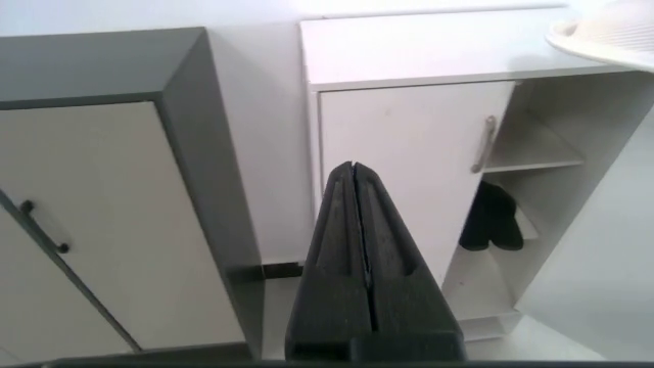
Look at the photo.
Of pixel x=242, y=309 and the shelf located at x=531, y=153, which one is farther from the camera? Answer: pixel x=242, y=309
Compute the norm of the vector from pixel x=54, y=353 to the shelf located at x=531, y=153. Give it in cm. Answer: 108.8
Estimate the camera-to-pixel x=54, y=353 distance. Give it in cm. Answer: 74.3
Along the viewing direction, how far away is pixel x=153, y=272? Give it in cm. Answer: 59.3
